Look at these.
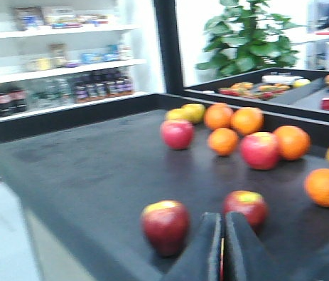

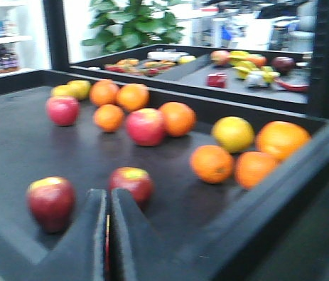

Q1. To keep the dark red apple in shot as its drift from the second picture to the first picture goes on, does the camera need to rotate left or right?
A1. right

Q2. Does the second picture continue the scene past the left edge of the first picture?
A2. no

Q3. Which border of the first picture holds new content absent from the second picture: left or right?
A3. left

